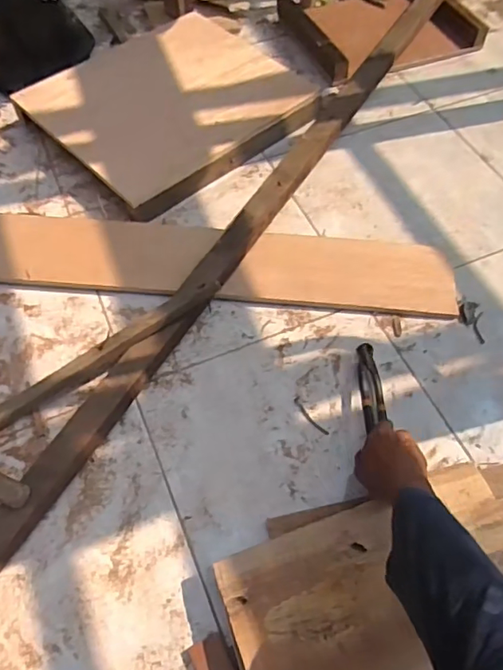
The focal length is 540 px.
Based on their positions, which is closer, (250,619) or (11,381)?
(250,619)

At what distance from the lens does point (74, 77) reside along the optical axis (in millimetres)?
1151

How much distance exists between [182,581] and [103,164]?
73.9cm

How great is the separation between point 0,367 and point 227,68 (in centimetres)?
77.0

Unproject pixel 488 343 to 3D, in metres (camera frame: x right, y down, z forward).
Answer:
(0.380, 0.015, 0.854)

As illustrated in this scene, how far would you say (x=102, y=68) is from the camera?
1174 millimetres

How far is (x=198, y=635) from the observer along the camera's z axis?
24.75 inches

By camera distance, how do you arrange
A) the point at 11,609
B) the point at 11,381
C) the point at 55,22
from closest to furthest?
the point at 11,609, the point at 11,381, the point at 55,22

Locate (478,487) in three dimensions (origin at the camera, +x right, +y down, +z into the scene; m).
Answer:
(0.282, 0.191, 0.653)

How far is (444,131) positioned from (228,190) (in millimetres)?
491

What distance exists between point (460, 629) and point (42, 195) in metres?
1.004

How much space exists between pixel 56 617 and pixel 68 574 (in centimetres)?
4.8

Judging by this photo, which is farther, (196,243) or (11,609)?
(196,243)

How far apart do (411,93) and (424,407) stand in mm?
785

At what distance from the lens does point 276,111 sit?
111.0 cm

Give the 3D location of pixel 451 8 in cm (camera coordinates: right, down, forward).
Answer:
(48.4, -78.5, 132.6)

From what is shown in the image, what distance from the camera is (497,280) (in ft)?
2.996

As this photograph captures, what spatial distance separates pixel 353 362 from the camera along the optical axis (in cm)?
82.6

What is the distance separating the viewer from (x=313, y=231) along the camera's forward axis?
1000 mm

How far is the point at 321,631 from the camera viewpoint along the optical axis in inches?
22.63

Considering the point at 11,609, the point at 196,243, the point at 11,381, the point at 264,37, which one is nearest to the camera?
the point at 11,609

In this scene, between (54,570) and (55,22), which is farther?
(55,22)

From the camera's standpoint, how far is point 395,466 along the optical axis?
0.637 meters
